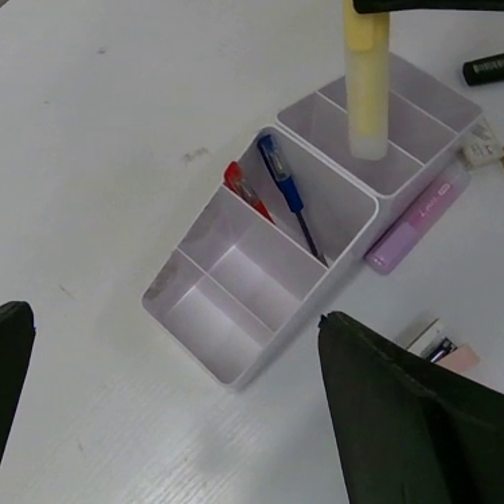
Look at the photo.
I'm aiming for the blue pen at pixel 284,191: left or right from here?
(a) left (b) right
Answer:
b
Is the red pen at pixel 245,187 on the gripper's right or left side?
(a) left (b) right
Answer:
b
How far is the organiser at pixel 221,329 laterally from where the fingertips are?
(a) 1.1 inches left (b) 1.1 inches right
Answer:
b
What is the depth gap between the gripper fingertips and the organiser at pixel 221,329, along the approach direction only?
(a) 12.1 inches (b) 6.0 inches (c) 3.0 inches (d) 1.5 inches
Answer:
b
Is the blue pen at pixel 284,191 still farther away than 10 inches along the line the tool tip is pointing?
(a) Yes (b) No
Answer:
b
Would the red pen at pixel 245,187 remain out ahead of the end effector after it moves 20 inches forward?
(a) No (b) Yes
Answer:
a
